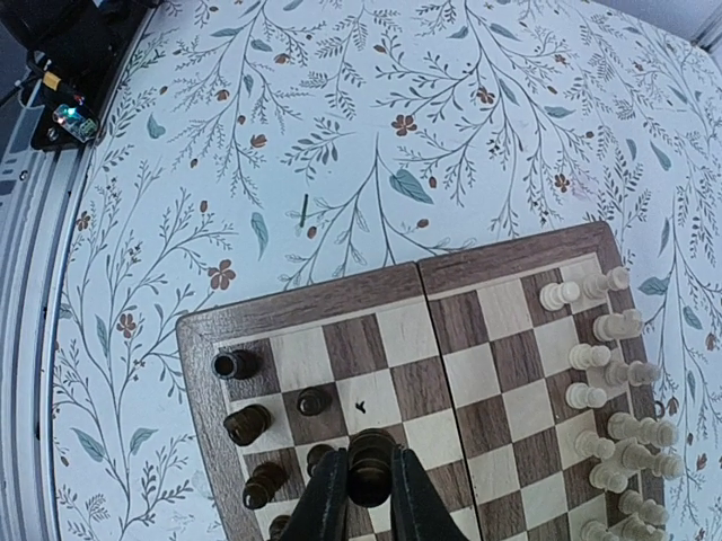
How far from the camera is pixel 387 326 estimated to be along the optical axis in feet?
0.674

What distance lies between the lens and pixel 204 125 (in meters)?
0.259

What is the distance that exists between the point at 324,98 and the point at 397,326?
0.175 metres

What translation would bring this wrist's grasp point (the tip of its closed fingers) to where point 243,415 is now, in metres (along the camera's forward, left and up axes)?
(0.074, 0.058, -0.017)

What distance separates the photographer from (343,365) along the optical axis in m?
0.200

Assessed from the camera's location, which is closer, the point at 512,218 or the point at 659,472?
the point at 659,472

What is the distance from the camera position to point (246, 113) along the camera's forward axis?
0.859 feet

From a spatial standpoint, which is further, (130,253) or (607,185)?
(607,185)

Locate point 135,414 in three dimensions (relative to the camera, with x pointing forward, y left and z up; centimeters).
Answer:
(21.1, 14.9, -9.6)

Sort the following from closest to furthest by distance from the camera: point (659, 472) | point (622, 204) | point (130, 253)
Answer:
1. point (659, 472)
2. point (130, 253)
3. point (622, 204)

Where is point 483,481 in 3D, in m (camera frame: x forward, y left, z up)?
(0.187, -0.068, -0.121)

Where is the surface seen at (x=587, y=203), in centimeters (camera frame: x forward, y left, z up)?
(25.7, -17.1, 4.9)

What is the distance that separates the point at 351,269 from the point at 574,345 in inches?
5.78

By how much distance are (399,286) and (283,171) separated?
113 mm

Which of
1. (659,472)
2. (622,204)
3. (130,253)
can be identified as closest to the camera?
(659,472)

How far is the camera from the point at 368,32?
11.25 inches

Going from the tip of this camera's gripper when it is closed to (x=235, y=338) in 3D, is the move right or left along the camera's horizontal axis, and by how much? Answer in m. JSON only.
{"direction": "left", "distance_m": 0.071}

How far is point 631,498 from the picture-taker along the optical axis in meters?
0.176

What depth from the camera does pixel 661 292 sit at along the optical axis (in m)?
0.244

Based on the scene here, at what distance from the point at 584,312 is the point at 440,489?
0.137 m

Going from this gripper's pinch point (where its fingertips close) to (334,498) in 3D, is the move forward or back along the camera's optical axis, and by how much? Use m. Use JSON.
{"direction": "back", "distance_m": 0.025}

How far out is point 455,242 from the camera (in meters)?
0.245

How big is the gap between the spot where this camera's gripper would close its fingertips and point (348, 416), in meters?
0.104

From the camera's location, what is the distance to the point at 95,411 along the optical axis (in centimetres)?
20.9

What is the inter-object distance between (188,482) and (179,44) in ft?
1.151

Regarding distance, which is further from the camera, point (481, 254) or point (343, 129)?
point (343, 129)

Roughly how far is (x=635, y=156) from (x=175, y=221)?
37.6 centimetres
